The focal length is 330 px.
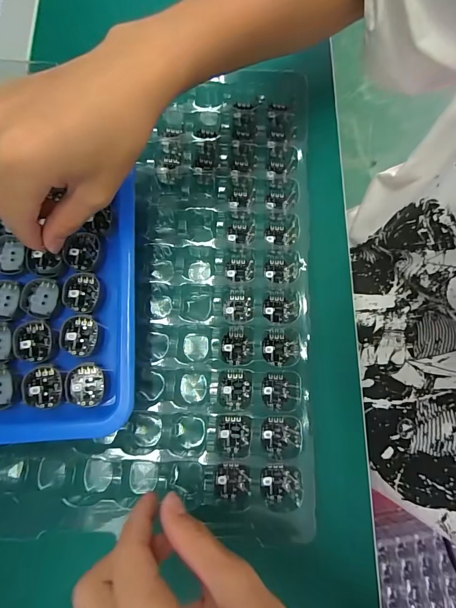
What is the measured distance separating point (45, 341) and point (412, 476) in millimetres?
285

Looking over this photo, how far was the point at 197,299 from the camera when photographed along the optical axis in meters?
0.270

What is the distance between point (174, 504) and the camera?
0.178 metres

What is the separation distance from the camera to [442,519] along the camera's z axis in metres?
0.227

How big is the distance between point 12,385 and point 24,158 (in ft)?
0.486

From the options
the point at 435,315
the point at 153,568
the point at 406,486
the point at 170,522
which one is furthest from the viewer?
the point at 435,315

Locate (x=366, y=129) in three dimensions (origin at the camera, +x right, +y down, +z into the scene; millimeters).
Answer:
(475, -597, 1146)

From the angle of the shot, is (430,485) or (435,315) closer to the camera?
(430,485)

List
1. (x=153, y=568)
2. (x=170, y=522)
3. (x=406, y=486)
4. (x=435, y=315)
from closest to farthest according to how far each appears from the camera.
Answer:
(x=153, y=568)
(x=170, y=522)
(x=406, y=486)
(x=435, y=315)

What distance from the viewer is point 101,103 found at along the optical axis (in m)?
0.166

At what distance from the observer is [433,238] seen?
0.837 ft

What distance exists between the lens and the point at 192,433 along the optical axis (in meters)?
0.256

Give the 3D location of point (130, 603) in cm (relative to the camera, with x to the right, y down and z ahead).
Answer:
(-3.8, 11.6, 13.0)

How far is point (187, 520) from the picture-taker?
0.171 m

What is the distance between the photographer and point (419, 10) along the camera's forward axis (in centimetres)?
22.9

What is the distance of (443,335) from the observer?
27.1 cm

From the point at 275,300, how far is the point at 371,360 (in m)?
0.118

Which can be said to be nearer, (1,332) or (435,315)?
(1,332)

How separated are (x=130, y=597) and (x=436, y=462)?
219 mm

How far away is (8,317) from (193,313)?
0.429 feet

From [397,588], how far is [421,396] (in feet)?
1.452

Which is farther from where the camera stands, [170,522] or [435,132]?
[435,132]

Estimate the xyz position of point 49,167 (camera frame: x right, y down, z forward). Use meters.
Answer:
(-0.086, -0.066, 0.163)
